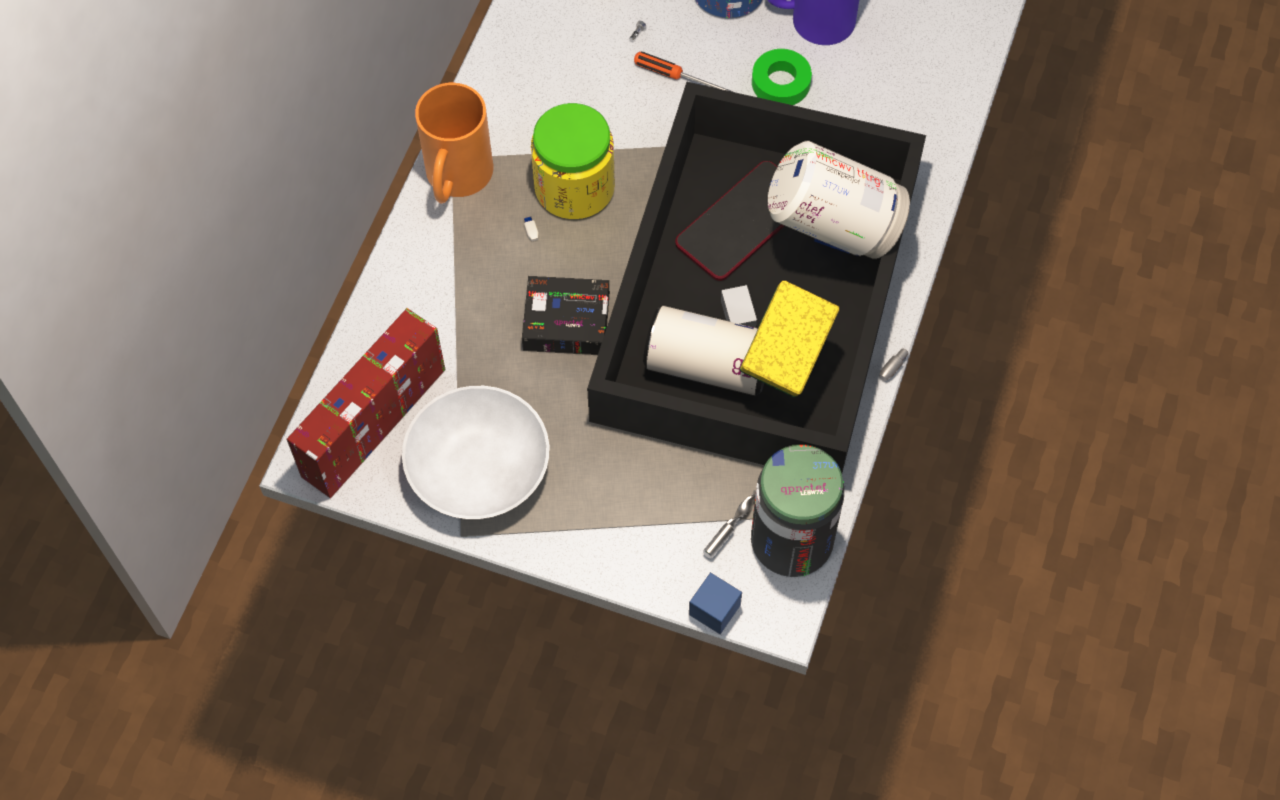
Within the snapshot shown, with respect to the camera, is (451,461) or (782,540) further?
(451,461)

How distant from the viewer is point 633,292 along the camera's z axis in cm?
194.9

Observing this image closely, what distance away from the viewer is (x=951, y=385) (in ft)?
8.946

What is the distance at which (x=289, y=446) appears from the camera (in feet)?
6.137

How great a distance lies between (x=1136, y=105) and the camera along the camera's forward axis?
2939 mm

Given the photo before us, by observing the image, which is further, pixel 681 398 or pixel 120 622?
pixel 120 622

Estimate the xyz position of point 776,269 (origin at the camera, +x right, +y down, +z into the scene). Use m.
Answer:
(0.144, -0.137, 2.037)

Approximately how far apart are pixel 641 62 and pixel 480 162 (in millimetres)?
235

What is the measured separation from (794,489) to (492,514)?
305 millimetres

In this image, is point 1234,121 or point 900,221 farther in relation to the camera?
point 1234,121

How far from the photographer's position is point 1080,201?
286.3 centimetres

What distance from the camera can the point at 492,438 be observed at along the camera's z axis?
194.9 cm

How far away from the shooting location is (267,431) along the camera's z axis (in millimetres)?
2684

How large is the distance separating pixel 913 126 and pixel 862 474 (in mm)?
426

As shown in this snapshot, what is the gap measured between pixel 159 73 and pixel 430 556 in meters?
0.838

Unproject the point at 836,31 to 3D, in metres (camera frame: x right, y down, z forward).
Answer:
(0.219, -0.410, 2.154)

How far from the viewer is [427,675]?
253.8cm
